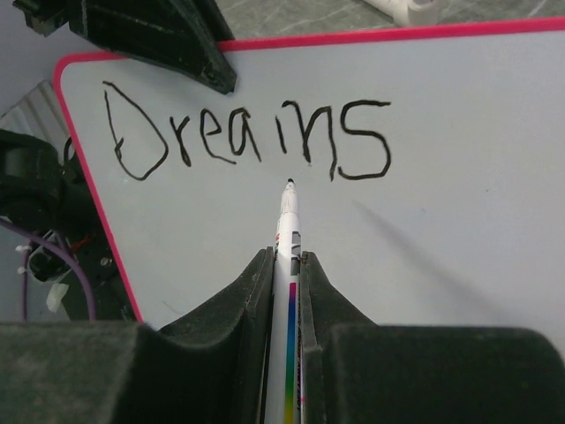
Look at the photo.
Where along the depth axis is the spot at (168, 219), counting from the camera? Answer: About 295 mm.
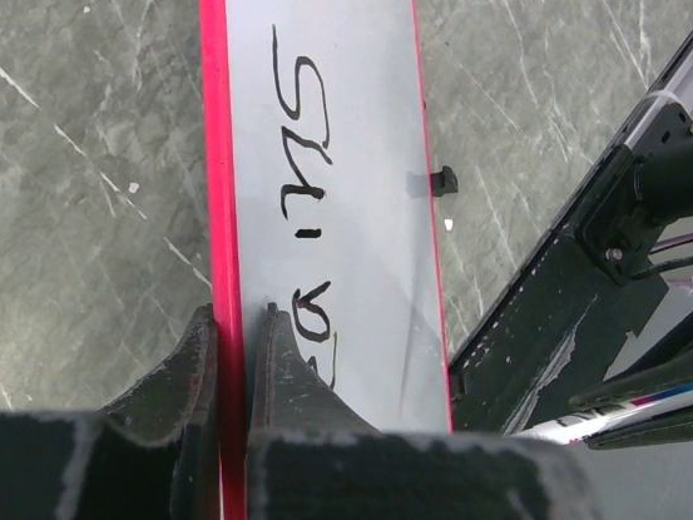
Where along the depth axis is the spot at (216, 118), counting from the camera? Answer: About 132 mm.
